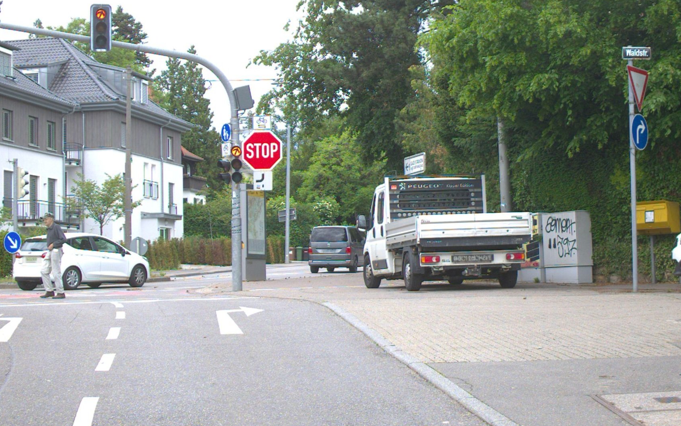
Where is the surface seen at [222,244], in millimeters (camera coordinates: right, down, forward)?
(-6701, 1798, 78269)

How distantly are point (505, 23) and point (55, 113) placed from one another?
5010 cm

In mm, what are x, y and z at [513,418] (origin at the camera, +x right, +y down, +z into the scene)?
(1152, 1358, 9198)

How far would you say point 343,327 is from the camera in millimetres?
15605

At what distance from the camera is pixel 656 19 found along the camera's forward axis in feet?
77.1

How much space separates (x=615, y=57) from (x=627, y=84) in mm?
539

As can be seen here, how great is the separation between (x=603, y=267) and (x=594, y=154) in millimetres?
2197

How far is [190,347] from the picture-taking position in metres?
13.7

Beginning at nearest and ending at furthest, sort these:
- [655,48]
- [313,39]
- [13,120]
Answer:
[655,48], [313,39], [13,120]

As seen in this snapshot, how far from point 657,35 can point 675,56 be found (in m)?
2.57

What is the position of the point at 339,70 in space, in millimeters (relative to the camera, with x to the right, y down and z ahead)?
(-40, -3991, 38902)

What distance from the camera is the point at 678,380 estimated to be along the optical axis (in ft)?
34.7

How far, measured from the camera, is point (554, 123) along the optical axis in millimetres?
26999

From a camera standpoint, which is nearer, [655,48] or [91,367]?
[91,367]

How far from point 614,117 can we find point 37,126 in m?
49.4

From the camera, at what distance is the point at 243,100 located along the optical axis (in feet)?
99.8

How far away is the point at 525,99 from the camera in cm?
2538

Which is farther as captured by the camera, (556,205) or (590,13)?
(556,205)

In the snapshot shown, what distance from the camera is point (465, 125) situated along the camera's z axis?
31.1m

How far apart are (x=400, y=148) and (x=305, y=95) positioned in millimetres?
3344

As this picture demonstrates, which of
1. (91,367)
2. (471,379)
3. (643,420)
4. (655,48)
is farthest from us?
(655,48)

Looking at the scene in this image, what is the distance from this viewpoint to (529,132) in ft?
95.3

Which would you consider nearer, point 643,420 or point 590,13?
point 643,420
